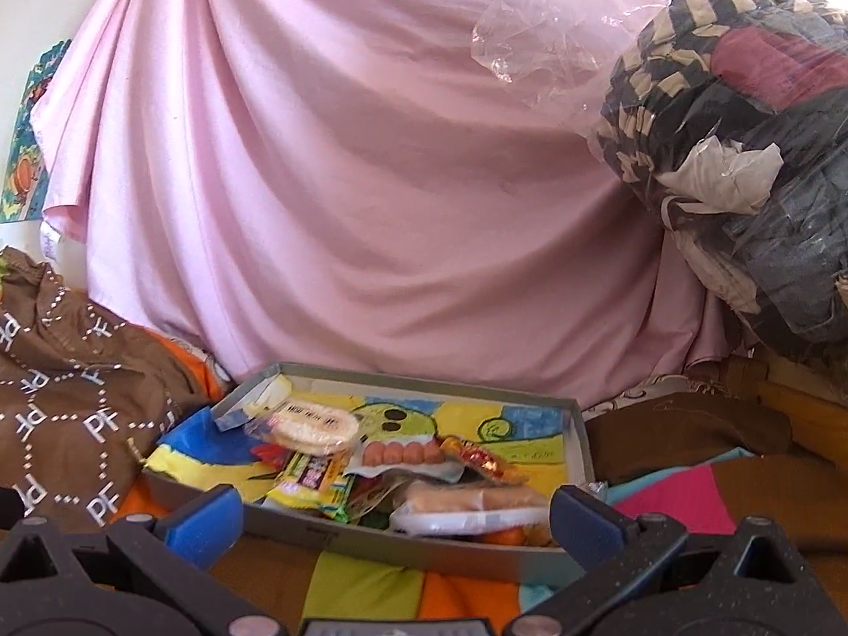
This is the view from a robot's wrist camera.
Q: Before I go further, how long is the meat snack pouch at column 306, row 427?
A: ~8.1 cm.
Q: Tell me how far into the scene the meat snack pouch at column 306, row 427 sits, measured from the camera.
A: ~37.6 cm.
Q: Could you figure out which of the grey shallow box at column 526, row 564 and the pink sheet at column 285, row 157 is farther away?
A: The pink sheet.
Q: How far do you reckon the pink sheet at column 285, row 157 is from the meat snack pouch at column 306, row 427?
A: ~36.5 cm.
